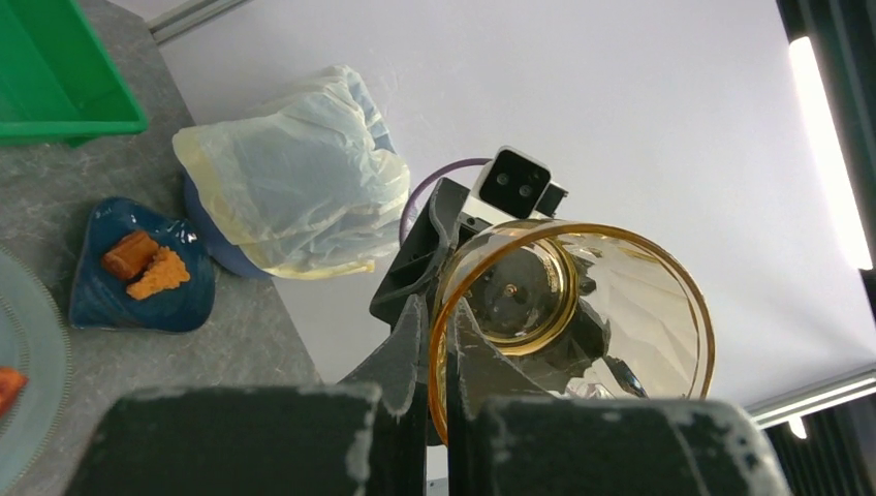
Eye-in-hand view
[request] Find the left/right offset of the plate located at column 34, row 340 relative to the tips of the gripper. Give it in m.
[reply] Left: 0.313 m
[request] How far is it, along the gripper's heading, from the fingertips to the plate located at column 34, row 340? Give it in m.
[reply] Roughly 0.084 m
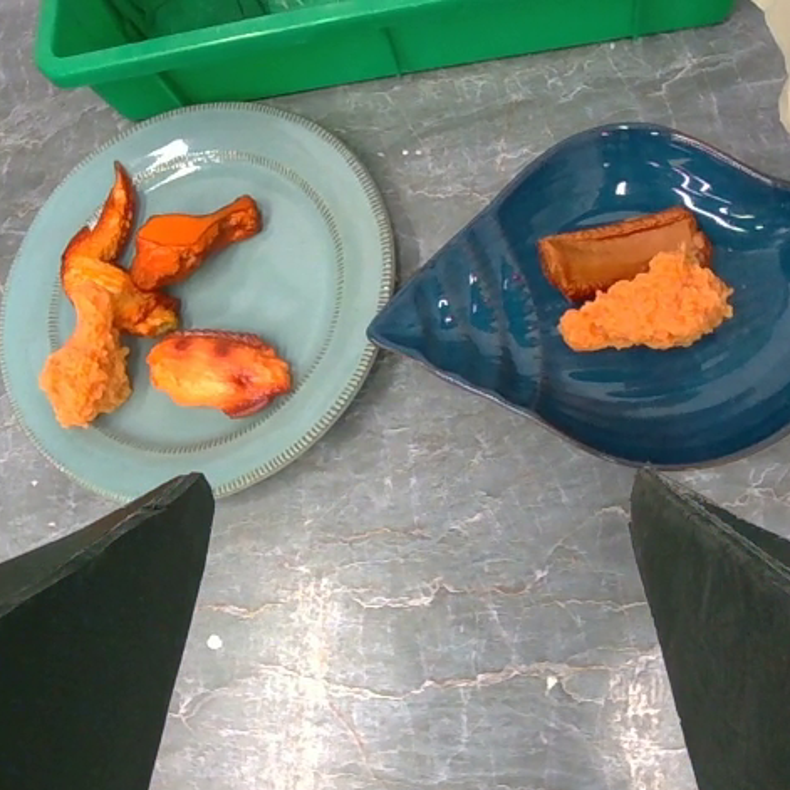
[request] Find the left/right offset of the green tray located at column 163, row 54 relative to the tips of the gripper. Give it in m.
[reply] Left: 0.129 m
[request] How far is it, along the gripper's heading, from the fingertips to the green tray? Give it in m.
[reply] Roughly 0.283 m
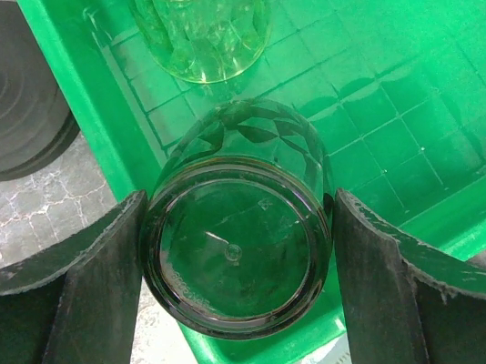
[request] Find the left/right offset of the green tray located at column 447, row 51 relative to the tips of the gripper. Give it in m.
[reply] Right: 0.127 m
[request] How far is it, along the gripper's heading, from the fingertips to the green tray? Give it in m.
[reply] Roughly 0.123 m
